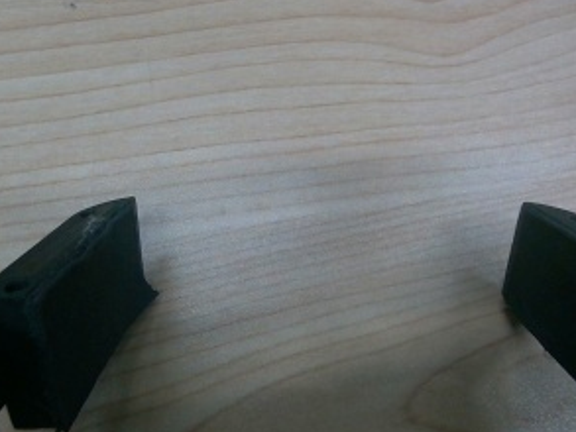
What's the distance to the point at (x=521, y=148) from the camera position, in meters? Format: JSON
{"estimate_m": 0.117}

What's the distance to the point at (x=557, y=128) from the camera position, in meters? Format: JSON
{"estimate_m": 0.120}

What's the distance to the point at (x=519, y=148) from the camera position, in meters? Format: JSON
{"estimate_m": 0.117}

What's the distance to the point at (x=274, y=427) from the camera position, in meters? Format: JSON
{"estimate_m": 0.088}

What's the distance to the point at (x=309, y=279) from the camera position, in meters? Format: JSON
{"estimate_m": 0.101}

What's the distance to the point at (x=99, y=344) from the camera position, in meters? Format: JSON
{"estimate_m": 0.074}

